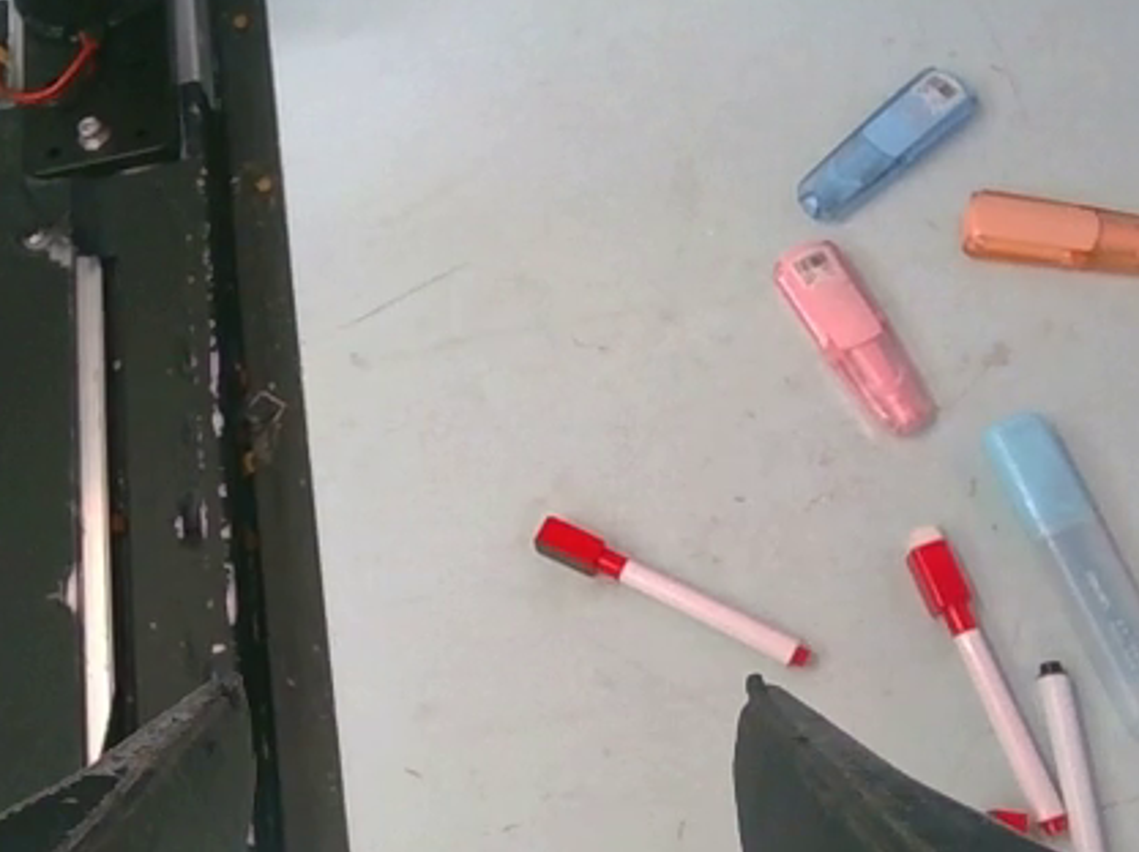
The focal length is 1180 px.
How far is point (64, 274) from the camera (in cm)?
50.3
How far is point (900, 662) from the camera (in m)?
0.411
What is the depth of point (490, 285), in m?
0.483
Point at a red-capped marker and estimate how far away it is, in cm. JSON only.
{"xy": [569, 544], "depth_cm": 42.6}
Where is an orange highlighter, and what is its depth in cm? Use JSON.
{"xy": [1020, 230], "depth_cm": 44.8}
